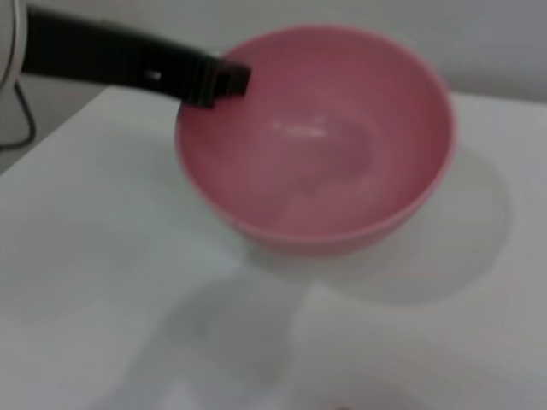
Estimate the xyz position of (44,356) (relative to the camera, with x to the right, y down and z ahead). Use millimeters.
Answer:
(-168, 108, 375)

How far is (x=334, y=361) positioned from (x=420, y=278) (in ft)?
0.264

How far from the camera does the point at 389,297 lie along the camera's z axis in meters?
0.340

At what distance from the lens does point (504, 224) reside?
356 millimetres

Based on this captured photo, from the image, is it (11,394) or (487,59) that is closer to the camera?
(11,394)

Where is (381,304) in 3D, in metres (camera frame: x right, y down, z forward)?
(0.067, 0.064, 0.338)

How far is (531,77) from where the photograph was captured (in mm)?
478

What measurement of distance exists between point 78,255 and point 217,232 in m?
0.124

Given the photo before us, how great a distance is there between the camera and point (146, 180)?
484mm

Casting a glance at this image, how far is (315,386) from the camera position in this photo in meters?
0.310

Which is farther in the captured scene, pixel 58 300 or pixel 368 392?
pixel 58 300

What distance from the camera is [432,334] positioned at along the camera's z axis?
0.315m

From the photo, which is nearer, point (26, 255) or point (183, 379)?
point (183, 379)

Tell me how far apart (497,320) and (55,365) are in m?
0.295

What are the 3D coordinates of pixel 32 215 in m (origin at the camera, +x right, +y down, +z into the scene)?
(-0.237, 0.009, 0.501)

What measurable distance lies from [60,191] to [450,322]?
0.385 m

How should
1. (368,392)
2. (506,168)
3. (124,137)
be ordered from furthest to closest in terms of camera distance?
1. (124,137)
2. (506,168)
3. (368,392)

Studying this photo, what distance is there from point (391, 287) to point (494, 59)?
0.872 ft

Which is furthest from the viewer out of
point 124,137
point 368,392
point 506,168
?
point 124,137

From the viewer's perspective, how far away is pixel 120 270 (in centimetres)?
41.6

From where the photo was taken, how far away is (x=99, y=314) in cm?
38.8

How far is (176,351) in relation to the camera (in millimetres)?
349

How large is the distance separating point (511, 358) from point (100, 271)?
30.5cm
